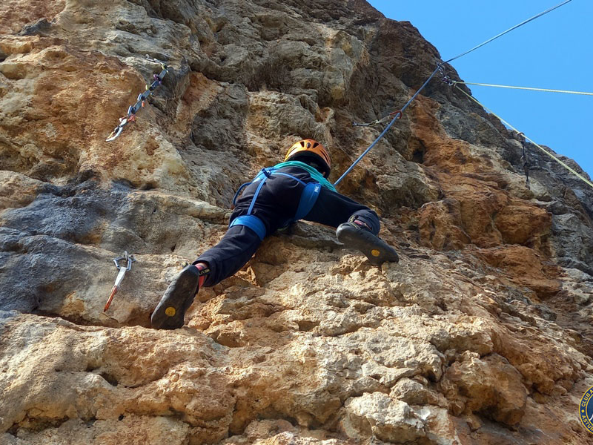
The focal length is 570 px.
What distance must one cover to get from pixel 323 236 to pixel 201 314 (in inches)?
42.7

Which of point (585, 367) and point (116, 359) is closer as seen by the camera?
point (116, 359)

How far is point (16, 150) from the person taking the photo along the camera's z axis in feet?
13.5

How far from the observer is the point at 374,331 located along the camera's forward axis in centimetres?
293

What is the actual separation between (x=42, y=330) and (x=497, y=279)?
10.9ft

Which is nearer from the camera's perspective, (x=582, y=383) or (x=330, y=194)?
(x=582, y=383)

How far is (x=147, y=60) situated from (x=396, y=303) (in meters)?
3.15

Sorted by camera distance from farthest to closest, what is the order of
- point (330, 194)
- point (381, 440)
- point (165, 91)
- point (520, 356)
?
point (165, 91) → point (330, 194) → point (520, 356) → point (381, 440)

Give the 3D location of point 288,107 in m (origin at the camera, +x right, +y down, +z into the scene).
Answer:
(-0.08, -1.15, 5.71)

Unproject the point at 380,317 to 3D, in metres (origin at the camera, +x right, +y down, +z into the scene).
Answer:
(0.45, 0.51, 3.05)

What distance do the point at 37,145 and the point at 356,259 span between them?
243 centimetres

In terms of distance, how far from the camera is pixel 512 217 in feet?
18.4

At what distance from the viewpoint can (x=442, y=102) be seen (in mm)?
7796

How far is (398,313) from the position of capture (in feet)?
10.1

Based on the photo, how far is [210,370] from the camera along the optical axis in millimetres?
2569

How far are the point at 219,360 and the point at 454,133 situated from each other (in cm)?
521

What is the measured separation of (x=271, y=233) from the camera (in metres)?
3.76

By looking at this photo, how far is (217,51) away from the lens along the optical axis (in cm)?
636

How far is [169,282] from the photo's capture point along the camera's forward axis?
3252mm

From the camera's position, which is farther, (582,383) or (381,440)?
(582,383)

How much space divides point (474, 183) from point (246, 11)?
3.62 m

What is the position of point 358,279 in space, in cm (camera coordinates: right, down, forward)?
(37, 34, 338)

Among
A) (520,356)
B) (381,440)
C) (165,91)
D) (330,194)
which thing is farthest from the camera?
(165,91)
